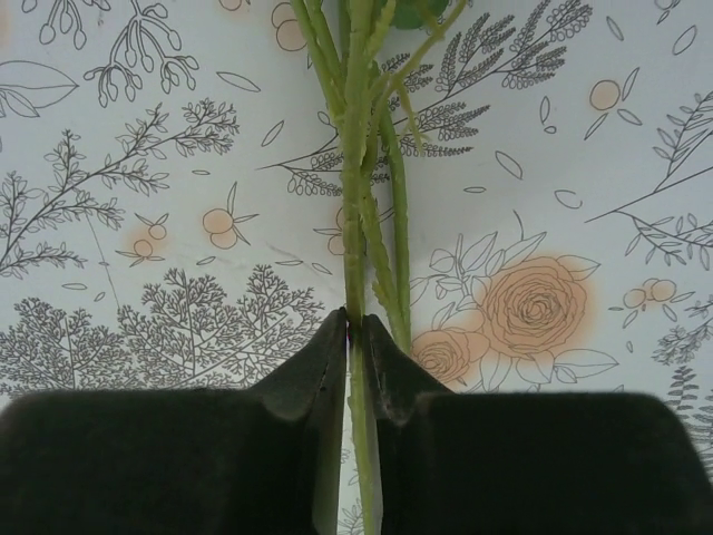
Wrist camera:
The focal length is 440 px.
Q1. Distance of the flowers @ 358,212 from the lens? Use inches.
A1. The flowers @ 358,212 sits about 5.5 inches away.

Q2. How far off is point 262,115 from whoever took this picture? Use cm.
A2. Roughly 14.1 centimetres from the viewpoint.

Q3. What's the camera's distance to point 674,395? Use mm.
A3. Point 674,395 sits about 181 millimetres away.

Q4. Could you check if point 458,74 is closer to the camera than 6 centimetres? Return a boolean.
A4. false

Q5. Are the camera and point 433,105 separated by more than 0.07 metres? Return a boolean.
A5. true

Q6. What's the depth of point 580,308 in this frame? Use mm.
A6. 166 millimetres, roughly.

